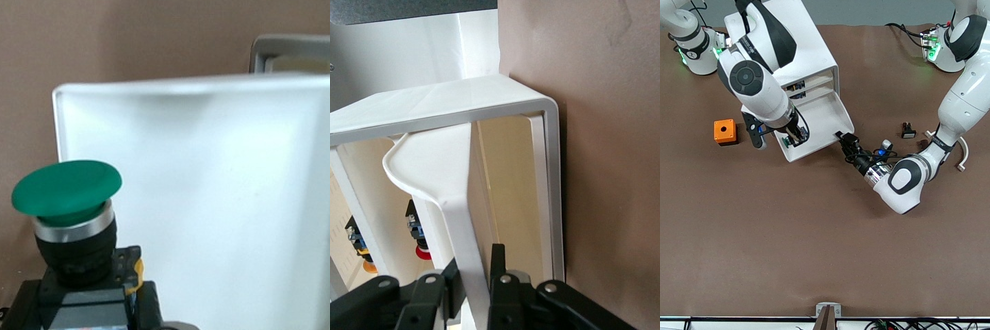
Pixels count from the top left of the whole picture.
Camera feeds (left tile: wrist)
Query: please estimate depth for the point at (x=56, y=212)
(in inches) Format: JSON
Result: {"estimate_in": 5.3}
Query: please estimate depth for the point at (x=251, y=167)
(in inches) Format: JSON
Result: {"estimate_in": 12.4}
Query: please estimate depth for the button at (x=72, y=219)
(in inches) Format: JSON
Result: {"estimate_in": 5.4}
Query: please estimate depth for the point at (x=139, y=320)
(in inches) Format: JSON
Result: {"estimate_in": 5.1}
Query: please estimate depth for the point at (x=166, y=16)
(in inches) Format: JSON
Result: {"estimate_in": 12.8}
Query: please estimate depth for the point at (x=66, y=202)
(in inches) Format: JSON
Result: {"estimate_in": 5.3}
